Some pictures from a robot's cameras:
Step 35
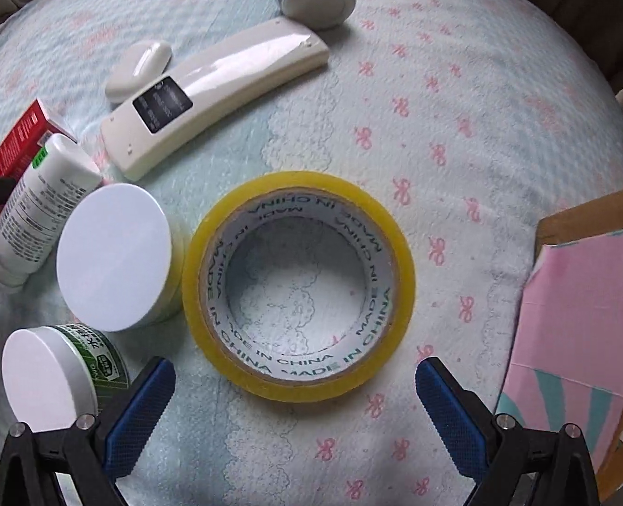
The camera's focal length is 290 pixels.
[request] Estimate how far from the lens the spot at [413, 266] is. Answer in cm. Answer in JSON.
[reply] {"value_cm": 11.8}
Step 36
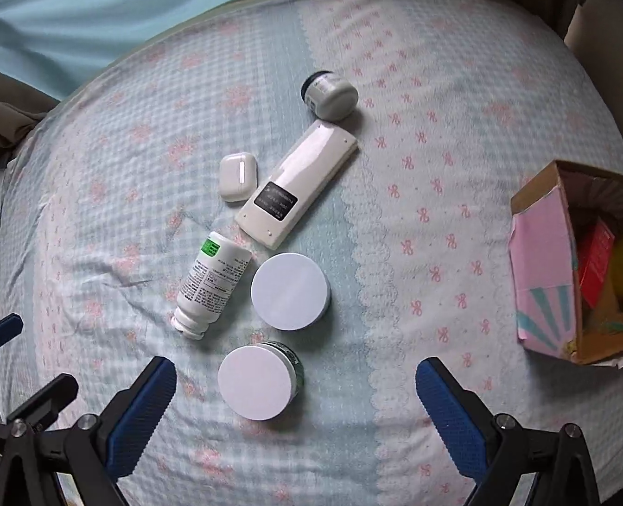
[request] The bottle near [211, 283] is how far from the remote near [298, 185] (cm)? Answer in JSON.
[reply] {"value_cm": 13.1}
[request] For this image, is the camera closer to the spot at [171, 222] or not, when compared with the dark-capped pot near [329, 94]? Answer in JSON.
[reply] {"value": false}
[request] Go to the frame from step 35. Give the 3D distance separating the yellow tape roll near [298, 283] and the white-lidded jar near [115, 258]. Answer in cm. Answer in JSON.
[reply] {"value_cm": 9.1}
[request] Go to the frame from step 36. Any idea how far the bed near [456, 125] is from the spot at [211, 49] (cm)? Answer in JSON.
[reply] {"value_cm": 38.9}
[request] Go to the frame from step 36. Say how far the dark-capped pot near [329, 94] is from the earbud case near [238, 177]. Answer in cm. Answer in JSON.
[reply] {"value_cm": 13.6}
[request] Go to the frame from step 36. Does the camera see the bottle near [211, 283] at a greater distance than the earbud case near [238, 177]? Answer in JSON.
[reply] {"value": false}
